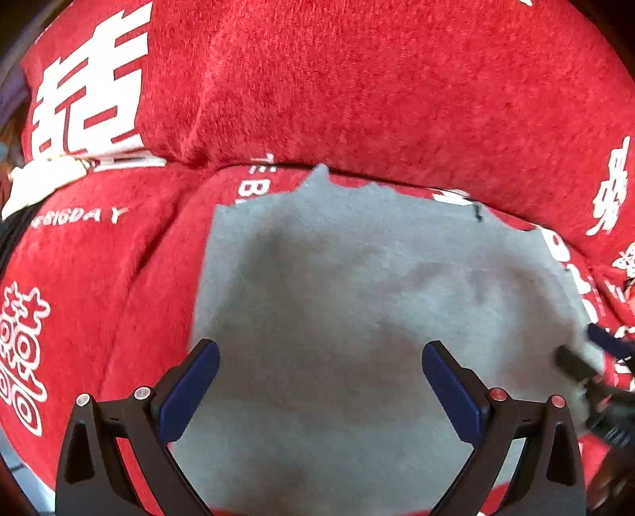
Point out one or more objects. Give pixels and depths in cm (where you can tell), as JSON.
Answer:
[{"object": "red back cushion", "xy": [357, 87], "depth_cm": 17.1}, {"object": "red sofa seat", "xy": [99, 298]}, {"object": "small grey garment", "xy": [357, 302], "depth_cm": 16.0}]

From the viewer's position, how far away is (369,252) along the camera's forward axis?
0.190 m

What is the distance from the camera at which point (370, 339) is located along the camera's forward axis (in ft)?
0.471

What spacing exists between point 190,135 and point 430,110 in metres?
0.255

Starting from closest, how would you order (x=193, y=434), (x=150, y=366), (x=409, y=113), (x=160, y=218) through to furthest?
1. (x=193, y=434)
2. (x=150, y=366)
3. (x=409, y=113)
4. (x=160, y=218)

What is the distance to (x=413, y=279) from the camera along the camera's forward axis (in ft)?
0.589

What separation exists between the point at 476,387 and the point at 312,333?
97mm

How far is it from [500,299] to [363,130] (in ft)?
0.660

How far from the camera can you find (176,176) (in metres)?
0.278

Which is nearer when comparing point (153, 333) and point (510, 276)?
point (153, 333)

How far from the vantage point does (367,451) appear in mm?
113

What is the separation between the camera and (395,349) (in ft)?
0.461

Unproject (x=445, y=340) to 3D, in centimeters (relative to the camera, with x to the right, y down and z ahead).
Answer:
(8.6, 4.8, 14.6)

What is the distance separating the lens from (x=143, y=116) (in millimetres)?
195

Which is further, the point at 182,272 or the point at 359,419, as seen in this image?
the point at 182,272

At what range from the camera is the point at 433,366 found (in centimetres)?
9.3

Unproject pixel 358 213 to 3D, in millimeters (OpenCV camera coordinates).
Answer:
(35, -50, 216)

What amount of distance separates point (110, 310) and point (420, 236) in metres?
0.299
